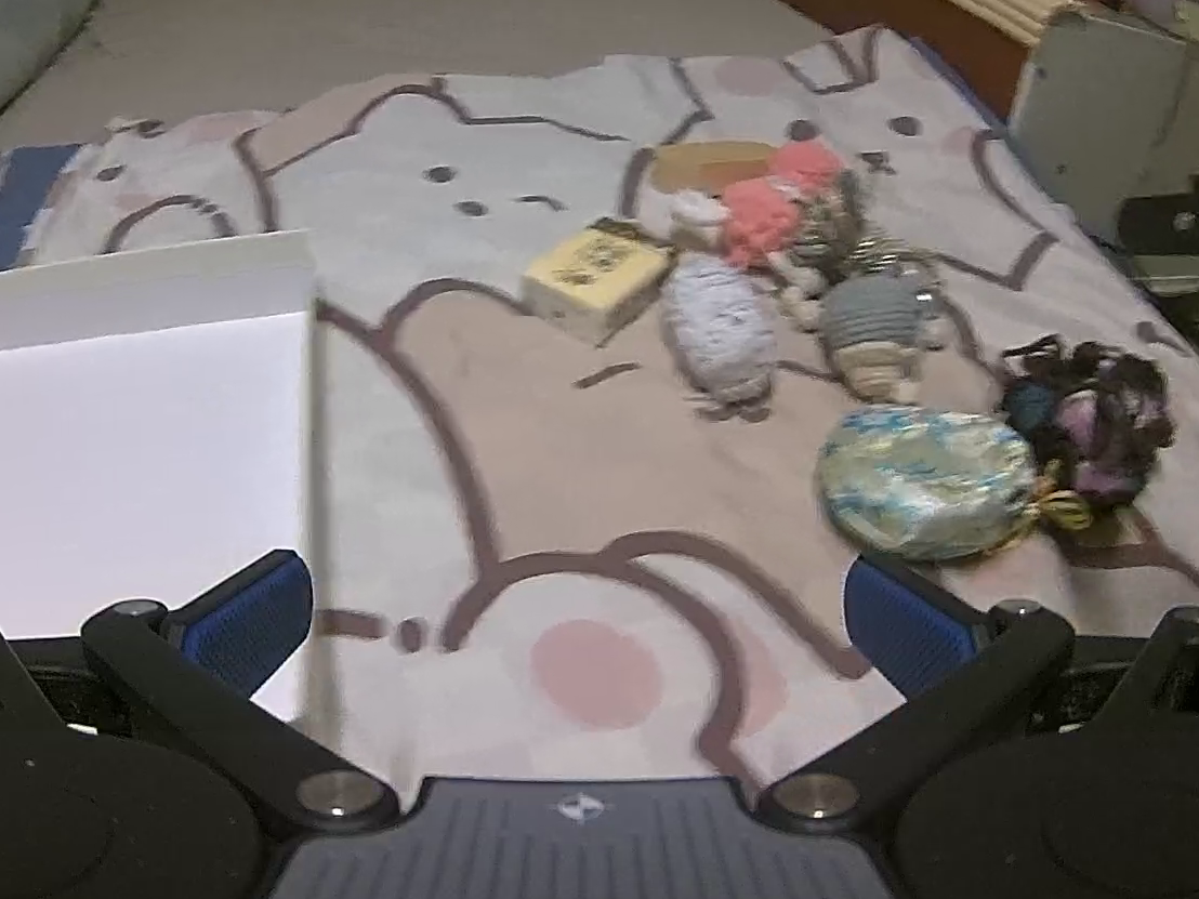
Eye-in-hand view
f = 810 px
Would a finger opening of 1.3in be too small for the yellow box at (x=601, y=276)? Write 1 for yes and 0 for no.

1

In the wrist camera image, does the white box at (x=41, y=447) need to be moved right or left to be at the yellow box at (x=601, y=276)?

right

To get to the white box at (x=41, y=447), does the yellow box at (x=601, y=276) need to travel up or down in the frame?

down

